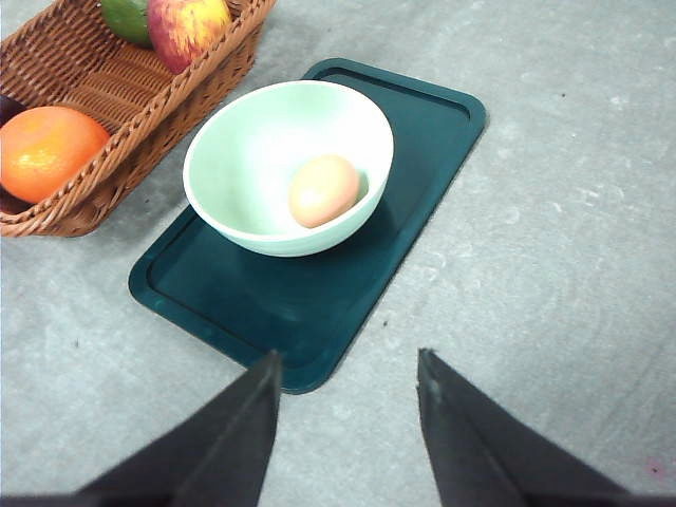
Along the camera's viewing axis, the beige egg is 31 cm out.
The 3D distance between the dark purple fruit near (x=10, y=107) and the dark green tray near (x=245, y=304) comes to 26 cm.
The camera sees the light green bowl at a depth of 34 cm.
